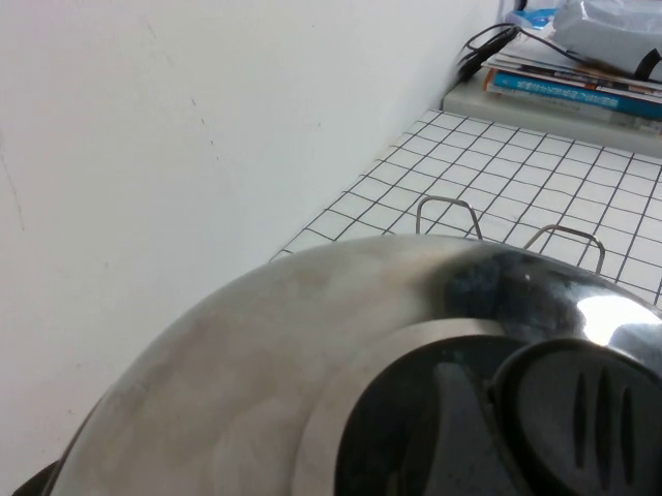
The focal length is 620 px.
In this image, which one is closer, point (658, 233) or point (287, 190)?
point (287, 190)

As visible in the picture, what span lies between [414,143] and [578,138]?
287 millimetres

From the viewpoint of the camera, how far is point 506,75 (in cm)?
115.2

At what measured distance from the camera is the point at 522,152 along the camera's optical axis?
1.006 meters

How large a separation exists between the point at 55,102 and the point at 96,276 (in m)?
0.140

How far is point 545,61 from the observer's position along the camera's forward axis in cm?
116.8

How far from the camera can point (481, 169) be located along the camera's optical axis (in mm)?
944

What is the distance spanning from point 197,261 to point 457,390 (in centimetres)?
50.1

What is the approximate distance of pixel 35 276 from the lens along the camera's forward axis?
1.368 feet

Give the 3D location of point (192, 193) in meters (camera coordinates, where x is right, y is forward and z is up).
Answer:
(-0.115, 0.535, 0.053)

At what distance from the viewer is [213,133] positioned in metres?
0.532

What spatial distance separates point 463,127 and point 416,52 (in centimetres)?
19.5

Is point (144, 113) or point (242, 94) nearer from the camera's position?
point (144, 113)

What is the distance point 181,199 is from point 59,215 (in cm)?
12.4

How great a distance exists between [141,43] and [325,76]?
0.984 ft

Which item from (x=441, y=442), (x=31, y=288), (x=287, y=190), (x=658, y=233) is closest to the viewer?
(x=441, y=442)

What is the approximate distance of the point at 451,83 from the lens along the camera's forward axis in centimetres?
118.9

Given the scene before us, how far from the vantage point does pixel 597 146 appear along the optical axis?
1.033 m

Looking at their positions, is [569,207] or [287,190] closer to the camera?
[287,190]

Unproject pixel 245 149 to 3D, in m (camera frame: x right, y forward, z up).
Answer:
(-0.076, 0.588, 0.101)

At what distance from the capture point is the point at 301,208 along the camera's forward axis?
75.0 centimetres

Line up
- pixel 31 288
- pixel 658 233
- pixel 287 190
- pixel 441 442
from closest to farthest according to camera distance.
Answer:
1. pixel 441 442
2. pixel 31 288
3. pixel 287 190
4. pixel 658 233

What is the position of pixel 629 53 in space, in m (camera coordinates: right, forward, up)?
(0.511, 1.064, 0.343)
